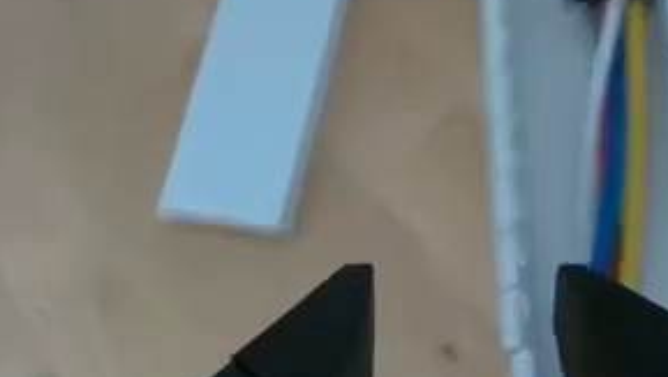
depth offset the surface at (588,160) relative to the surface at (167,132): -0.069 m
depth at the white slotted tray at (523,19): 0.244 m
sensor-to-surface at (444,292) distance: 0.228 m
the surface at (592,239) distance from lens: 0.213 m
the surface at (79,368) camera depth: 0.274 m
